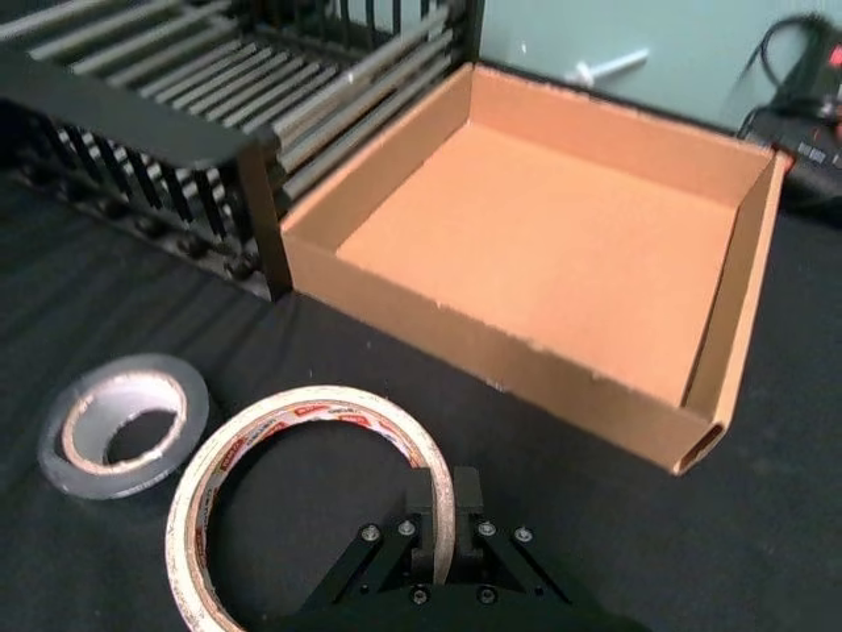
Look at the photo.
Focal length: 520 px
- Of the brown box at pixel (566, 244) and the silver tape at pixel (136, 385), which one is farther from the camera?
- The brown box.
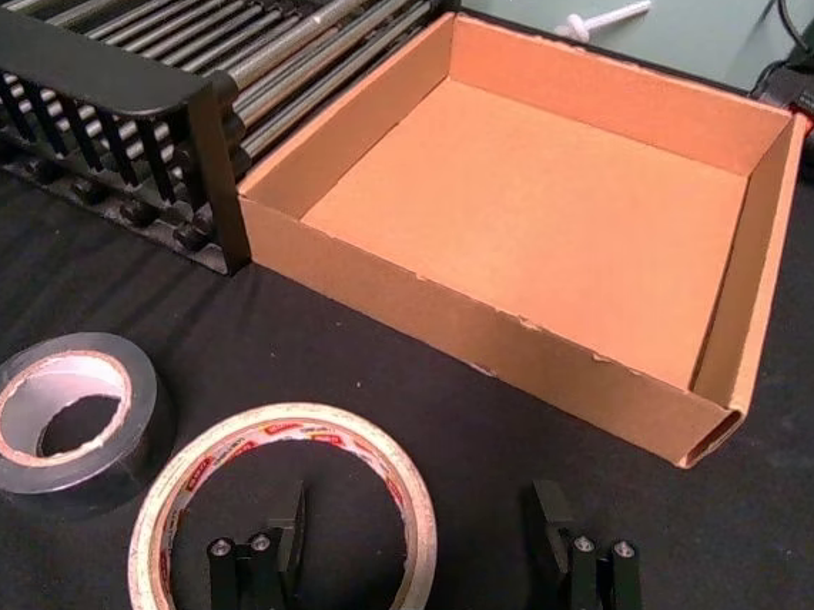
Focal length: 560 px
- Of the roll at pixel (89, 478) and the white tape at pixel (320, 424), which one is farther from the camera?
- The white tape.
